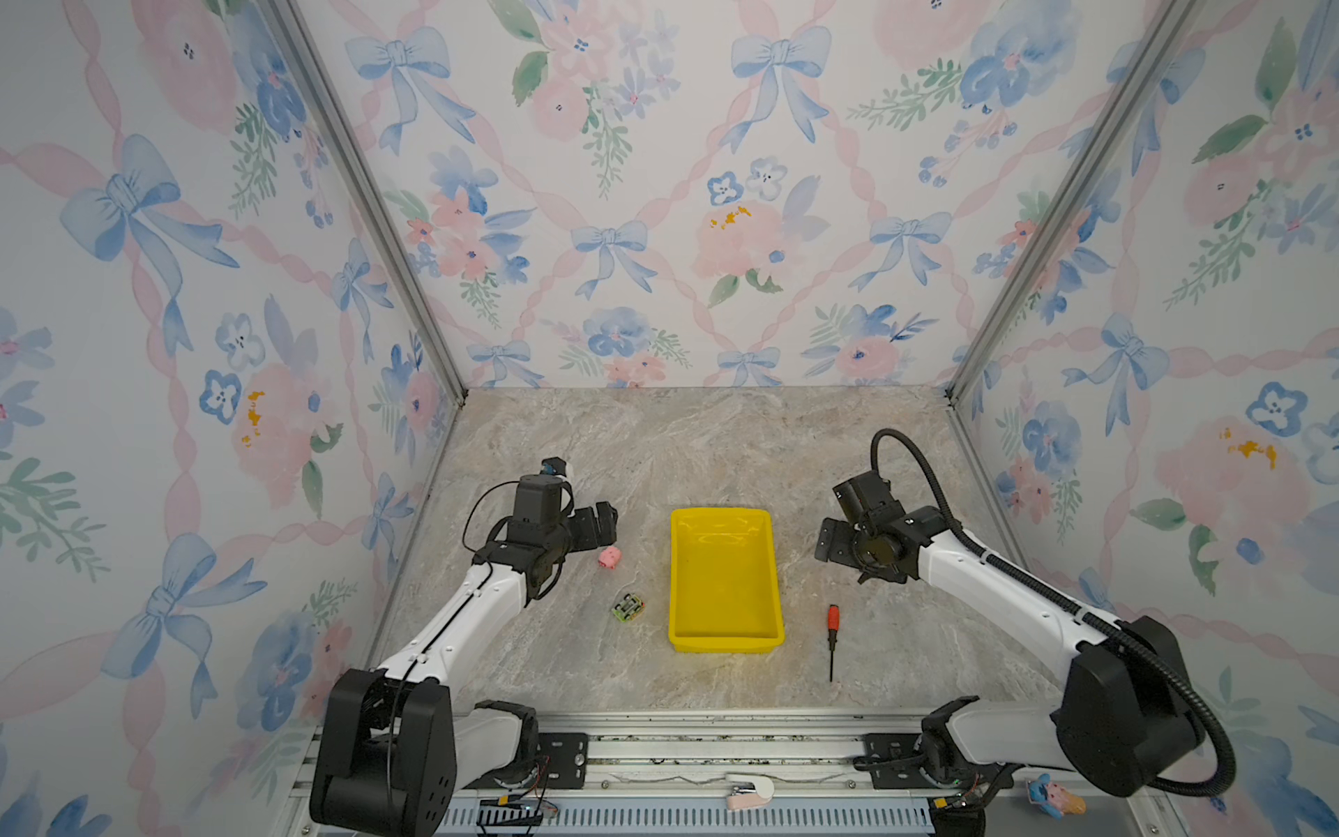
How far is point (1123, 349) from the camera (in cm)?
79.7
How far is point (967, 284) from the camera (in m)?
1.040
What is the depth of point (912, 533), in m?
0.600
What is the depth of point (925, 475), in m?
0.617
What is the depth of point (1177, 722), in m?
0.430
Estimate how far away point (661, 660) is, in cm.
85.3
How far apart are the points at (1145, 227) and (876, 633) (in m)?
0.746
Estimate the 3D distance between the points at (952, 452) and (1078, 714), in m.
0.752
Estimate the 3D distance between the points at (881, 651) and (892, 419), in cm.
52.8
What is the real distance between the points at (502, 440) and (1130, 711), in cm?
105.9
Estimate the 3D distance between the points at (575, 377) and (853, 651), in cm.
82.0
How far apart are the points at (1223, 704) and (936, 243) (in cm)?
79.7
